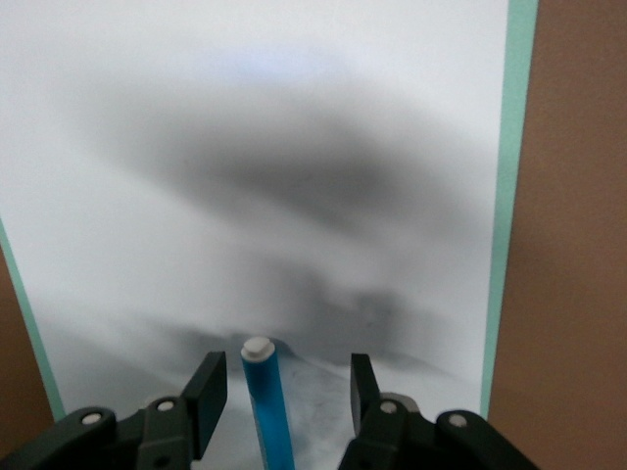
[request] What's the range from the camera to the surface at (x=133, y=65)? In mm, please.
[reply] 143
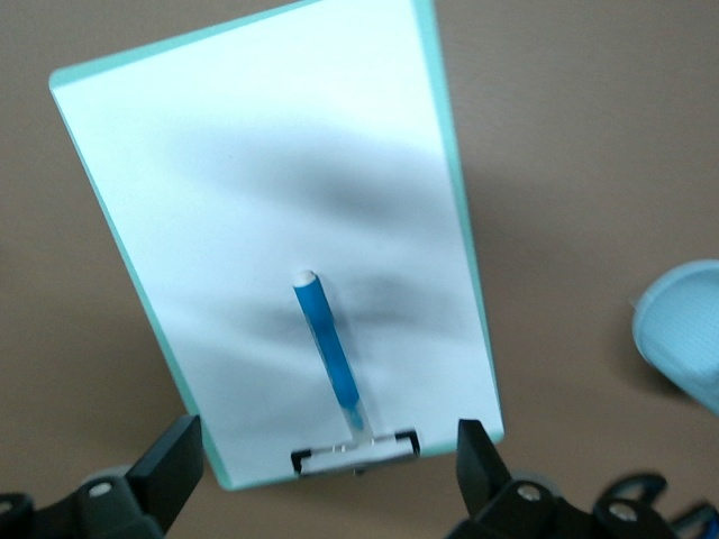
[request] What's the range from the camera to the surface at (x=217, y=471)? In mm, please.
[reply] 334
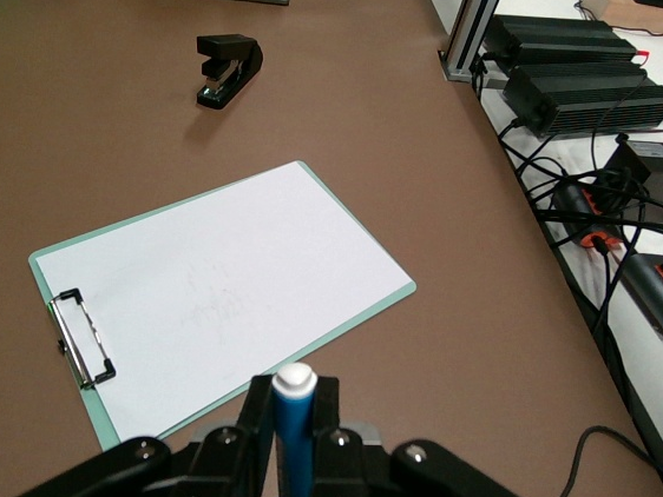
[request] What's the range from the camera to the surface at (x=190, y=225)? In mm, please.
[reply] 472
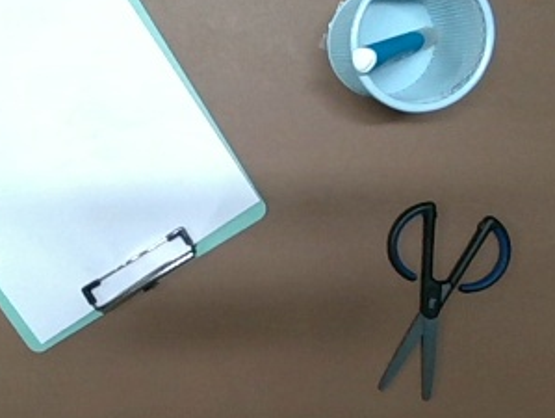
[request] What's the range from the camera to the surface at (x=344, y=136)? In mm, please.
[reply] 557
